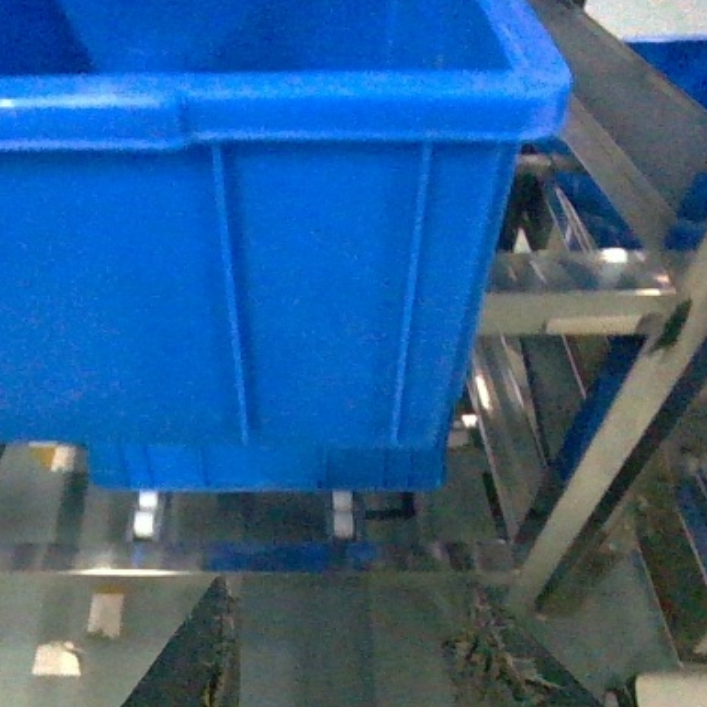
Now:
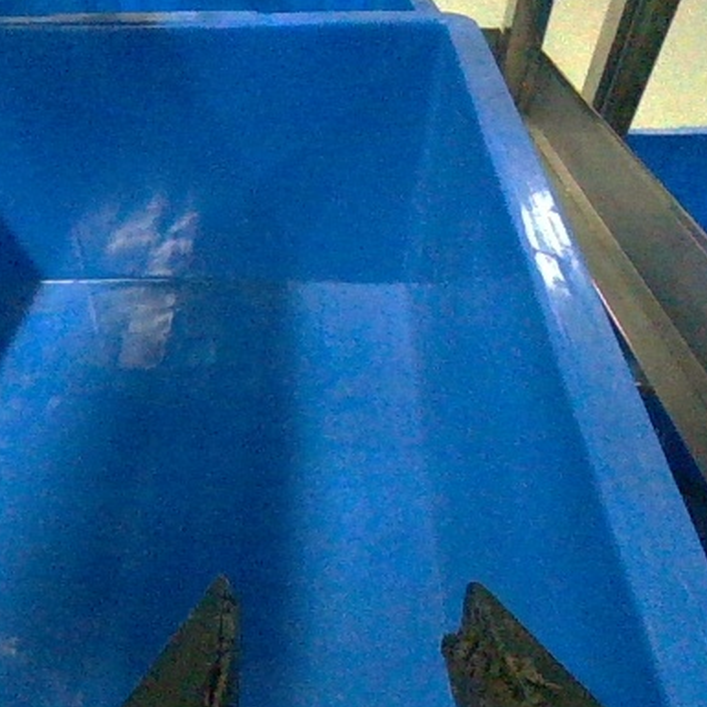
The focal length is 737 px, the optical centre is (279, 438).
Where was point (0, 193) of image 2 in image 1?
[69, 23]
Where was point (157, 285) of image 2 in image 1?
hidden
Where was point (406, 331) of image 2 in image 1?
hidden
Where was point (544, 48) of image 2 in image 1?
out of view
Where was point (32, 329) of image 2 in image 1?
hidden
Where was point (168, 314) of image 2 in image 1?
hidden
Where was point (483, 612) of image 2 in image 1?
on the gripper
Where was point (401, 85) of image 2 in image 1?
out of view
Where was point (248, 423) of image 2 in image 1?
hidden
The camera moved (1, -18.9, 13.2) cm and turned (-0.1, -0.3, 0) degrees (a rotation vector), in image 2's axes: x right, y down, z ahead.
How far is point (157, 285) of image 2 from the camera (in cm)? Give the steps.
Same point in image 1: hidden, so can't triangulate
Depth by eye ≈ 51.6 cm
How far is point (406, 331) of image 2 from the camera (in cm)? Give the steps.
Same point in image 1: hidden, so can't triangulate
Depth by eye ≈ 47.2 cm
